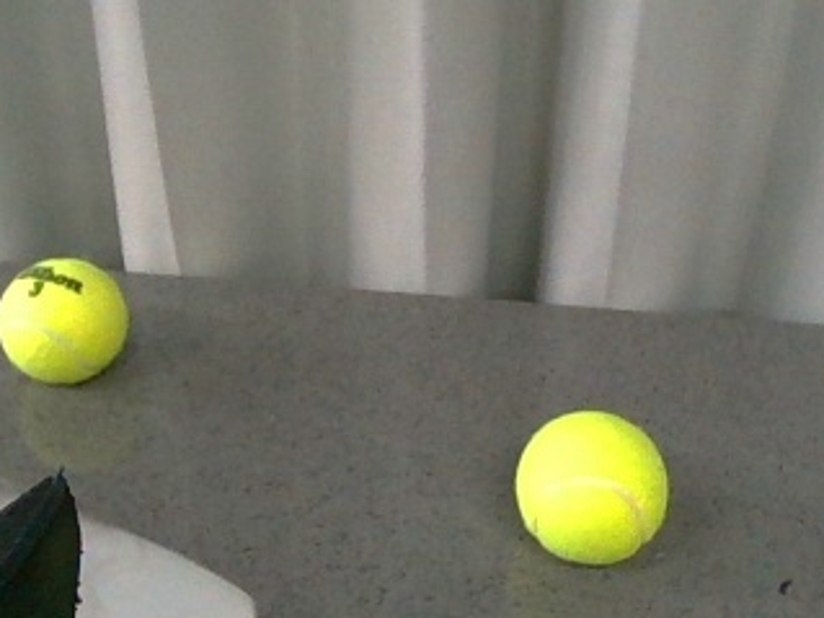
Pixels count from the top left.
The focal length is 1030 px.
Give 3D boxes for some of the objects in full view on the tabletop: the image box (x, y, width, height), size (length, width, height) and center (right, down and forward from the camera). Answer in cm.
1. yellow tennis ball: [517, 411, 152, 155]; [6.3, 4.0, 6.4]; [7.8, 8.8, 45.6] cm

